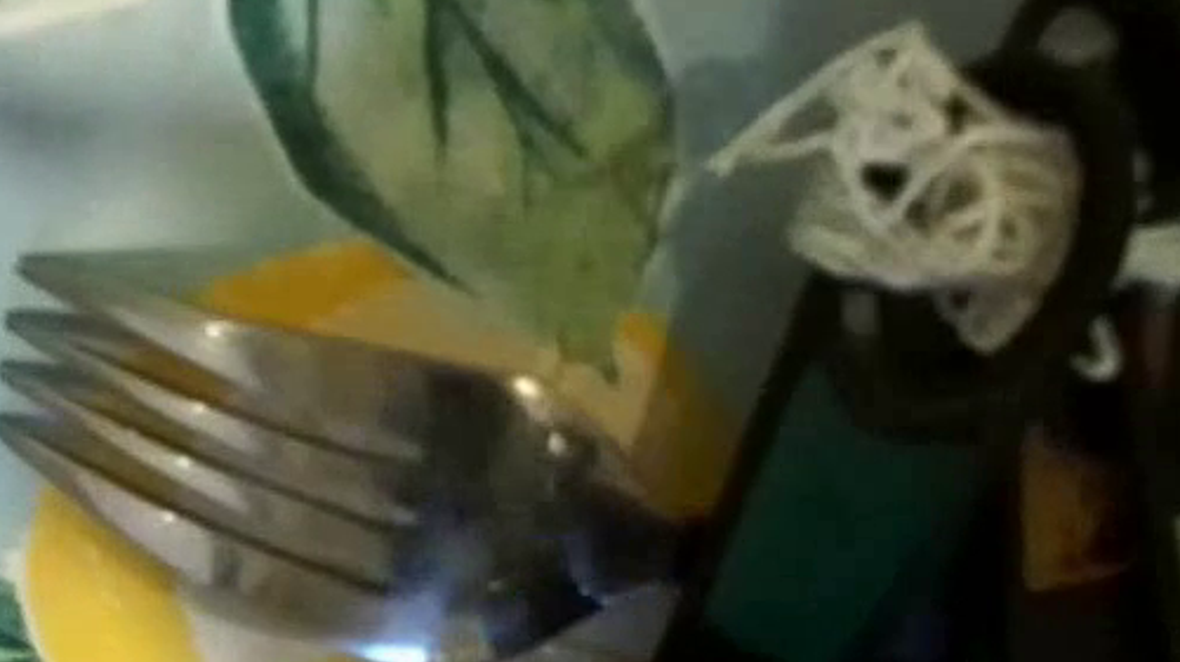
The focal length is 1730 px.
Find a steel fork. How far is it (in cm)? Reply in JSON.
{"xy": [321, 455], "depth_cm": 16.3}
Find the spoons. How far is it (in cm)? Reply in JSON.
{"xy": [844, 521], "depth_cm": 15.0}
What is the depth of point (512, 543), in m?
0.17
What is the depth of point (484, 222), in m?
0.16
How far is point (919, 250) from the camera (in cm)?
13.5
